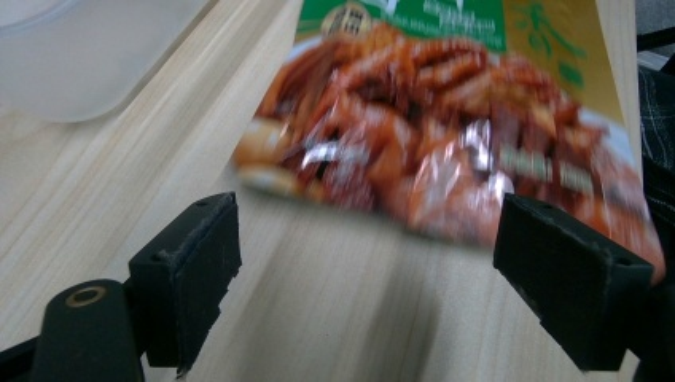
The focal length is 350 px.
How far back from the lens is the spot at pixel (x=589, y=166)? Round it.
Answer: 15 cm
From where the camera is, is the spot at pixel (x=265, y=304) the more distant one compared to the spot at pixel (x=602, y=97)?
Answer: no
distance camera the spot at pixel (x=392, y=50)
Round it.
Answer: 17 cm
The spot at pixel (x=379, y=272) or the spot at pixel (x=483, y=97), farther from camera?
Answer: the spot at pixel (x=483, y=97)
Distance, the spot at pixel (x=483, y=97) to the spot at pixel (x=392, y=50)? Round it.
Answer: 5 cm
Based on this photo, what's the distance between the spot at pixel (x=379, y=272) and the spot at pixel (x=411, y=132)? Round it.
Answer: 6 cm
